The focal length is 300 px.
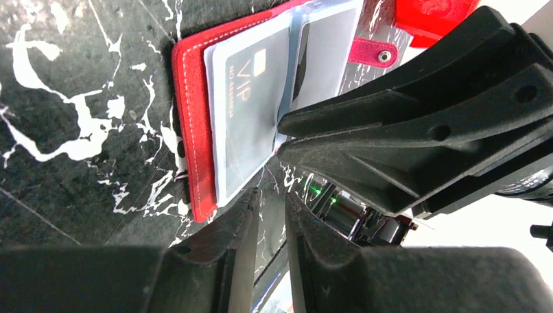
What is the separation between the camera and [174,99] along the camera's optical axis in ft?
0.385

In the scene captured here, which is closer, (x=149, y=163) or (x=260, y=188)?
(x=149, y=163)

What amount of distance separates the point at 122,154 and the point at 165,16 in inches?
1.98

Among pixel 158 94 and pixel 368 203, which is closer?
pixel 158 94

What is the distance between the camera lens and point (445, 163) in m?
0.147

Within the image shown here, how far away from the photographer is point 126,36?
8.9cm

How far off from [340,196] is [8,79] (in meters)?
0.503

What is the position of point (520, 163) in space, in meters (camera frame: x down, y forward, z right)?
(0.003, 0.131, 0.108)

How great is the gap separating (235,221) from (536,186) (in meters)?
0.172

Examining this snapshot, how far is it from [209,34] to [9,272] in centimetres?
9.7

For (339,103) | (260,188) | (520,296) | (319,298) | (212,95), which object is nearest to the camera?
(520,296)

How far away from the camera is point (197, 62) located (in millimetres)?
110

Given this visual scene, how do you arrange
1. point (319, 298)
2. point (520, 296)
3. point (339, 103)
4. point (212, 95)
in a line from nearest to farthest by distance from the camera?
1. point (520, 296)
2. point (319, 298)
3. point (212, 95)
4. point (339, 103)

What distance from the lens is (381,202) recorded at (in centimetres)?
17.5

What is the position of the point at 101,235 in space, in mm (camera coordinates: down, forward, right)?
(32, 117, -70)

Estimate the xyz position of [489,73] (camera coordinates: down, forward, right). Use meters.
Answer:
(-0.041, 0.145, 0.105)

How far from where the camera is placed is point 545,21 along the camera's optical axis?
5.59 inches

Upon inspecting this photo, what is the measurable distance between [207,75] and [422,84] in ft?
0.367

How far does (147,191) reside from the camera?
0.422 feet

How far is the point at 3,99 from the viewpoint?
0.231ft

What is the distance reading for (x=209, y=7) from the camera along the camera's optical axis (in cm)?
11.2

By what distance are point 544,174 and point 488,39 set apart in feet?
0.257

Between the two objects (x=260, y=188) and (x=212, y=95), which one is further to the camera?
(x=260, y=188)
